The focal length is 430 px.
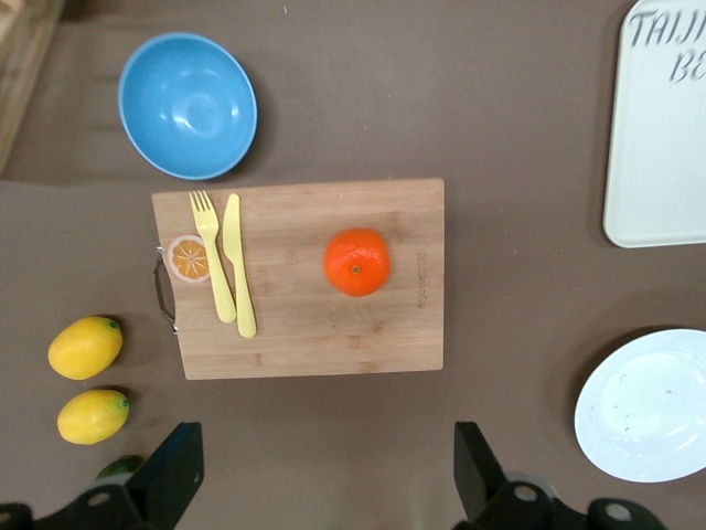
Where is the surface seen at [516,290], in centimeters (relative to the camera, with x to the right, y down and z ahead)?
(19.8, 2.6, 52.7)

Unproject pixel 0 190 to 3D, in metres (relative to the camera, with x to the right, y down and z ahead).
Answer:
(-0.414, -0.092, 0.494)

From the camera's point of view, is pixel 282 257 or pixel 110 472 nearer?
pixel 282 257

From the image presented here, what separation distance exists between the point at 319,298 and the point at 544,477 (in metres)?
0.418

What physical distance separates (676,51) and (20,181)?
0.740 meters

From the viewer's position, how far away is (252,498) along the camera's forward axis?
24.30 inches

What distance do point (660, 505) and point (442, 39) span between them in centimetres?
70.5

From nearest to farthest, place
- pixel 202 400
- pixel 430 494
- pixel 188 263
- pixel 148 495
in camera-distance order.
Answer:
pixel 148 495
pixel 188 263
pixel 202 400
pixel 430 494

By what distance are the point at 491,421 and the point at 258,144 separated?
46.5 centimetres

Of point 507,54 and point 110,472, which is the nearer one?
point 507,54

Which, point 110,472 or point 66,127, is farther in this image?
point 110,472

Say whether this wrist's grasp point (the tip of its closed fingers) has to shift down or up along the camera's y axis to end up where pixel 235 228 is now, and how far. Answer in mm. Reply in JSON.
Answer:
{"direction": "up", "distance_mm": 110}

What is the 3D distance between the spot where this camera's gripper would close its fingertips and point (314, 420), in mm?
441

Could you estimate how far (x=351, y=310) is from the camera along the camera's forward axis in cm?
52.1

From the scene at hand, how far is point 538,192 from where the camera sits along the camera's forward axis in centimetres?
49.3

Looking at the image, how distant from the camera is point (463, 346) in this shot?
0.548 metres

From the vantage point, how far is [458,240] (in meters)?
0.509

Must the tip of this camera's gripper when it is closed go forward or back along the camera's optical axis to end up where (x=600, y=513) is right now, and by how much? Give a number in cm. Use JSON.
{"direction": "back", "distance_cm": 7.0}

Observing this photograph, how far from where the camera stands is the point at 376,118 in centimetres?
47.1

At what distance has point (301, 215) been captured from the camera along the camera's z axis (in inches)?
19.25

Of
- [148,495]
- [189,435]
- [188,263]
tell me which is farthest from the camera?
[188,263]

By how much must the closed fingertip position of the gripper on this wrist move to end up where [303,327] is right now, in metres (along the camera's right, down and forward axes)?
(-0.055, 0.009, 0.364)

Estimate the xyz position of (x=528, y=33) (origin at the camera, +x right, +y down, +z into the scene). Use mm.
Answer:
(182, -249, 447)

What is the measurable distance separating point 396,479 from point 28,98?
0.651m

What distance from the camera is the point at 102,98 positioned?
46.6cm

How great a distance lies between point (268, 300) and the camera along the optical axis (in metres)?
0.519

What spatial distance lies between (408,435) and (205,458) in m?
0.287
